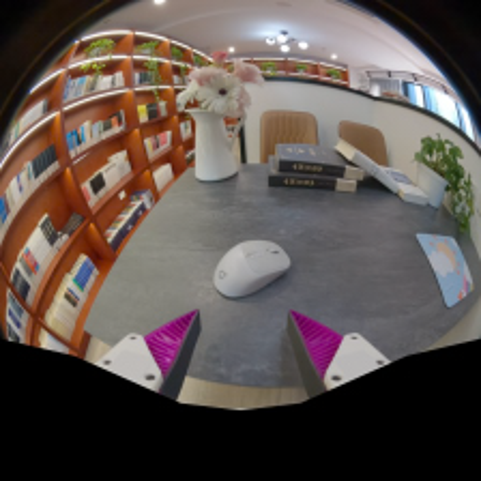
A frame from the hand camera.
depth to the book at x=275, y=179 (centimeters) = 43.5
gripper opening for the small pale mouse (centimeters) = 6.1
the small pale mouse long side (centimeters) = 9.7
